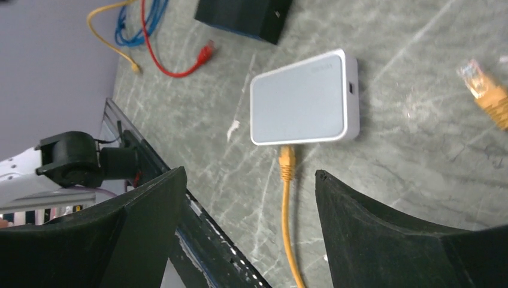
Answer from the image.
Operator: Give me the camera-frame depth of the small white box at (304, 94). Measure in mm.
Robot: around 218 mm
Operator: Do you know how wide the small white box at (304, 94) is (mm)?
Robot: around 69 mm
